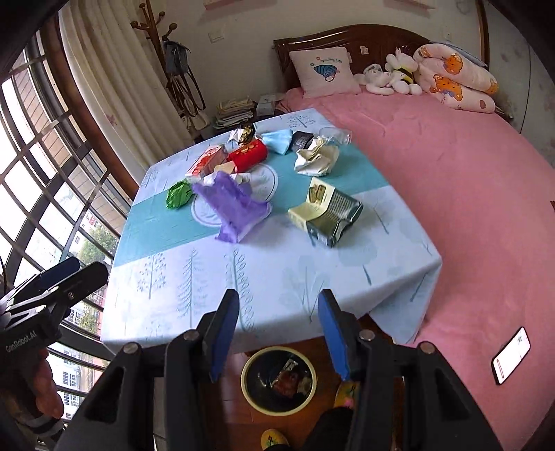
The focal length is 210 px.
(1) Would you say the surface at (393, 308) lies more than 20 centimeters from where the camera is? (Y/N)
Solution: Y
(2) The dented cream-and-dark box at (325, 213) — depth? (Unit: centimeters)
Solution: The camera is 33.2 centimeters from the dented cream-and-dark box at (325, 213).
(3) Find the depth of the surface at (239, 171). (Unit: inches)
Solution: 18.2 inches, roughly.
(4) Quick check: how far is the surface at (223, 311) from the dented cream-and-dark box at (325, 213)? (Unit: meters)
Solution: It's about 0.267 meters.
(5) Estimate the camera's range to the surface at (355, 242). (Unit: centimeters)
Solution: Roughly 31.0 centimeters from the viewpoint.
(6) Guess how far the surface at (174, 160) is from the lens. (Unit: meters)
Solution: The camera is 0.650 meters from the surface at (174, 160).
